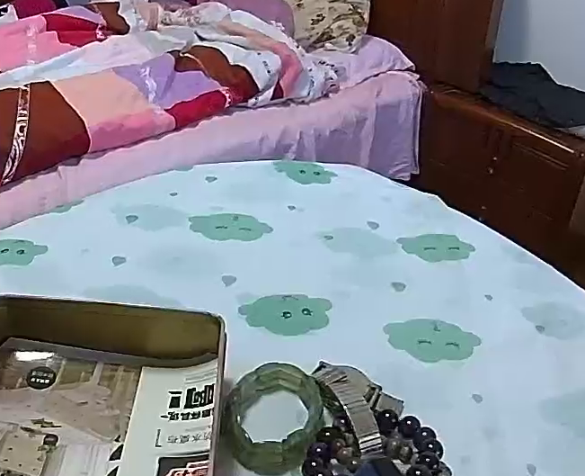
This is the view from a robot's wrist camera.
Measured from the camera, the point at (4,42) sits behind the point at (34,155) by 0.23 m.
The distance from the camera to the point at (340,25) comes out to 1.62 m.
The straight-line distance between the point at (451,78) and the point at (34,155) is 1.26 m.
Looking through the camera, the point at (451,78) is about 1.63 m away.
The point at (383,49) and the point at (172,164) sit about 0.93 m from each other.
